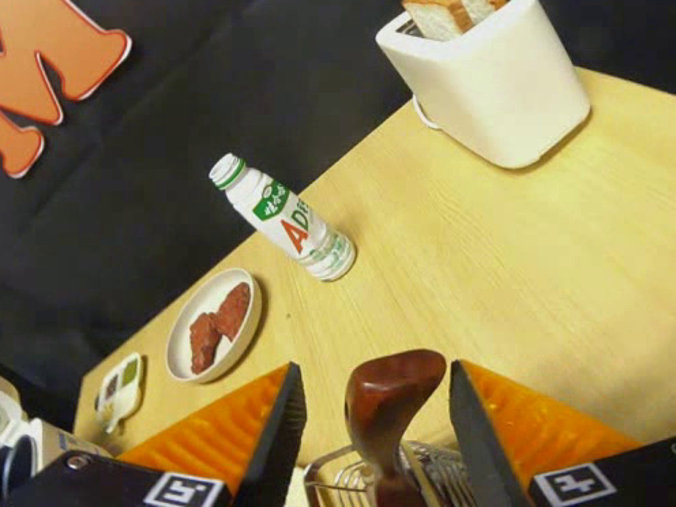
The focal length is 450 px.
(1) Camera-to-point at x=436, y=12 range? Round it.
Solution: Approximately 12 inches
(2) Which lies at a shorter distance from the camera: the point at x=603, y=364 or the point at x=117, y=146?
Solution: The point at x=603, y=364
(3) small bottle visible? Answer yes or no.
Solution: Yes
